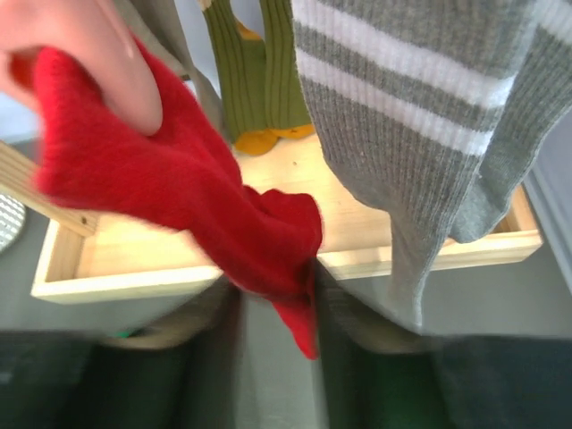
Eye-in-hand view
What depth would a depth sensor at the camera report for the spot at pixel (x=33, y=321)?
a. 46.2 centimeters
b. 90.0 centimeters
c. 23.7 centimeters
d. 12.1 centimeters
a.
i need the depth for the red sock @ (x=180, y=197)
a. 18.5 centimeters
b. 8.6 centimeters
b.
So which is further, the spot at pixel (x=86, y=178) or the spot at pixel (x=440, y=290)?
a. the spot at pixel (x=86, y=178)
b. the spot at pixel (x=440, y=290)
b.
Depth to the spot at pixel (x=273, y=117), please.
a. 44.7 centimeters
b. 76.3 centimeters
a.
